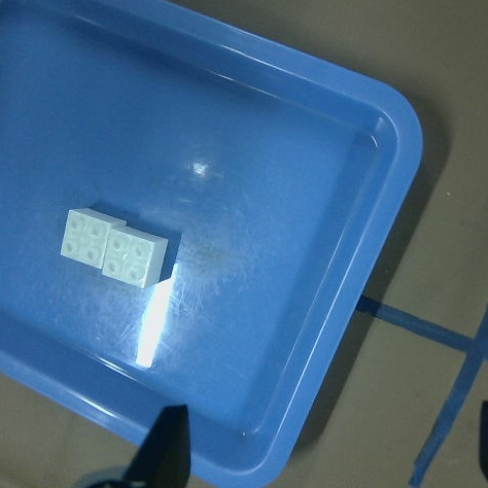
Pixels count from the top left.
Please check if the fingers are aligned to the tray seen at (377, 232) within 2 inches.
nope
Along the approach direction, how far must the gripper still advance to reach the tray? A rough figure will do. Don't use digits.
four inches
